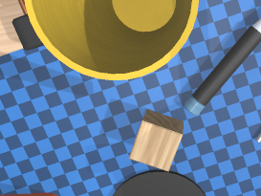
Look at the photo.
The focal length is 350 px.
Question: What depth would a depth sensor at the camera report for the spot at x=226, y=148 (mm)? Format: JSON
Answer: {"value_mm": 279}

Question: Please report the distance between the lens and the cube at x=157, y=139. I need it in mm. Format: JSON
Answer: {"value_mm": 254}

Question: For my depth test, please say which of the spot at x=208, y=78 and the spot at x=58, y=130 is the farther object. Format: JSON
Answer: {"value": "spot at x=58, y=130"}

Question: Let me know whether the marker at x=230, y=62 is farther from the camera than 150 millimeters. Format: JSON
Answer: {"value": true}

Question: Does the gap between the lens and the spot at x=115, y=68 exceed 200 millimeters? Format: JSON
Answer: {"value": false}

